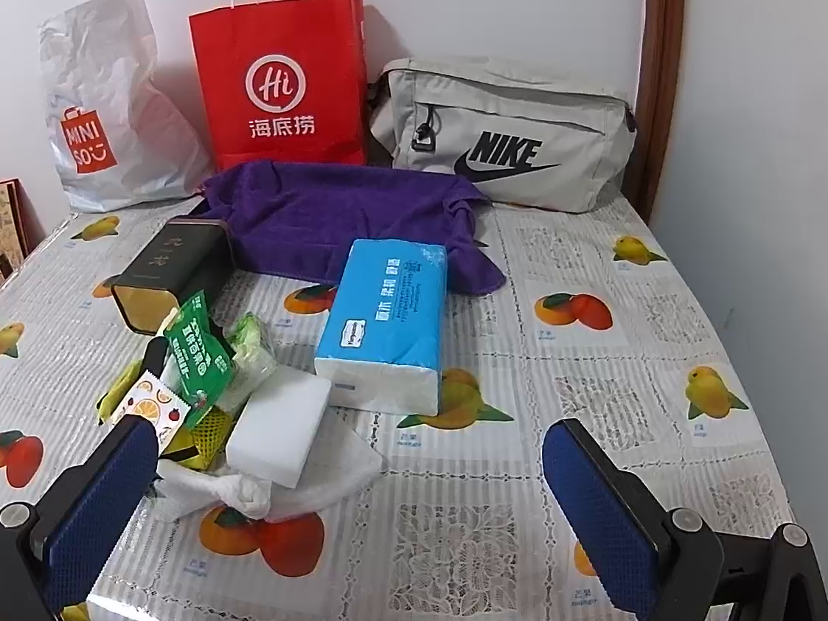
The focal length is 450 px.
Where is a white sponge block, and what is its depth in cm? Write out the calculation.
Pixel: (279, 422)
Edges: (243, 409), (313, 440)
Size in pixels = √((313 - 243)² + (440 - 409)²) = 77 px
Physical size ≈ 5.2 cm
Distance from the camera = focal length × physical size / size in pixels = 450 × 5.2 / 77 = 30.4 cm
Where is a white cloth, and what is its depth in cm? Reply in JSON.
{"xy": [268, 485], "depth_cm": 27.8}
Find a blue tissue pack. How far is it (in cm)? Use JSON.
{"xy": [386, 316], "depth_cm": 33.7}
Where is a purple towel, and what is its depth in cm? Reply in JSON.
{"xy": [342, 223], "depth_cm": 55.4}
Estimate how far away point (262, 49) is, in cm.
54.4
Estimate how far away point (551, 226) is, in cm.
53.7
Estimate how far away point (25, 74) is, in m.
0.660
